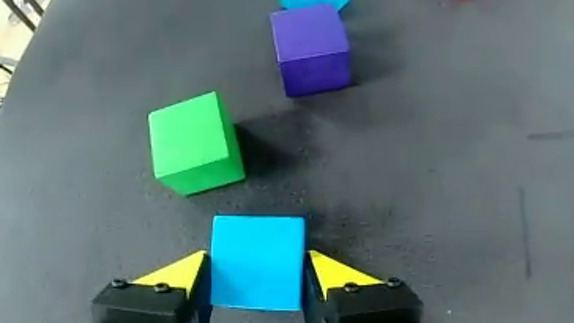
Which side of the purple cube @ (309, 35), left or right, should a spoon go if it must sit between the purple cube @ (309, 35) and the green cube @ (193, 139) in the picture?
left
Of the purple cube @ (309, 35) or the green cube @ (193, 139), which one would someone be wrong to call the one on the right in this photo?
the green cube
